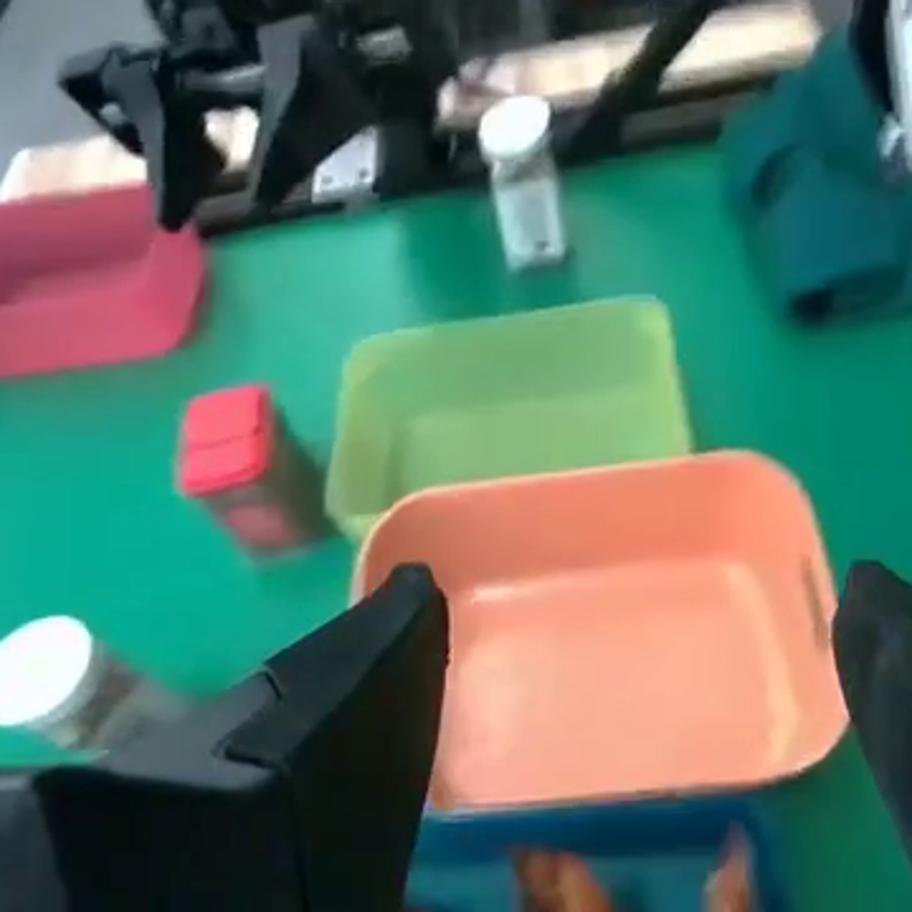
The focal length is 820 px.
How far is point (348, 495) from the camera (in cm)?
45.4
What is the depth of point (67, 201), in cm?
64.3
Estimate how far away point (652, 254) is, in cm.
61.7
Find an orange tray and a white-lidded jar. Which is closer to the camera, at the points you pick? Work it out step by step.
Orange tray: at (637, 573), depth ≈ 45.0 cm
White-lidded jar: at (513, 130), depth ≈ 55.2 cm
Depths: 45.0 < 55.2
Closer to the camera: orange tray
